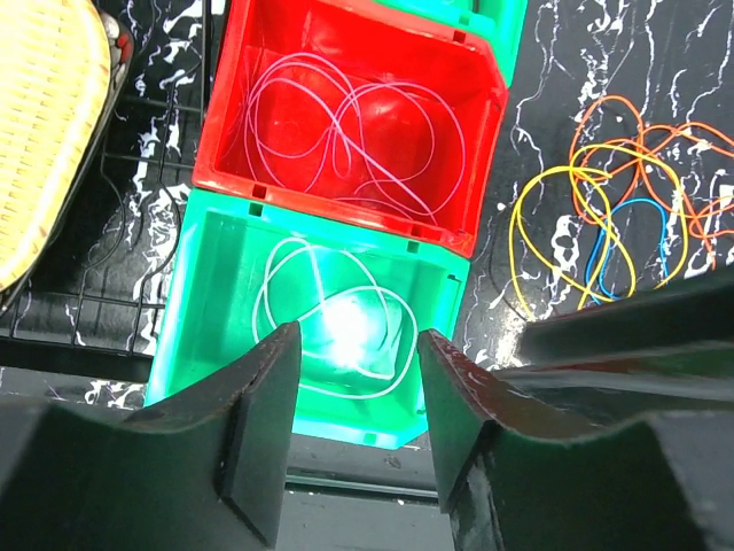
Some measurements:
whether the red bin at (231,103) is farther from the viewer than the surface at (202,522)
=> Yes
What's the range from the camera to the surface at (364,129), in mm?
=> 319 mm
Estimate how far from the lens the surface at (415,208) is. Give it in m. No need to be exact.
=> 0.33 m
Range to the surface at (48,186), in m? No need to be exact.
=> 0.24 m
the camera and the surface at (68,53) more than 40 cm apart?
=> No
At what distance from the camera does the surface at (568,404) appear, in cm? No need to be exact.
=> 12 cm
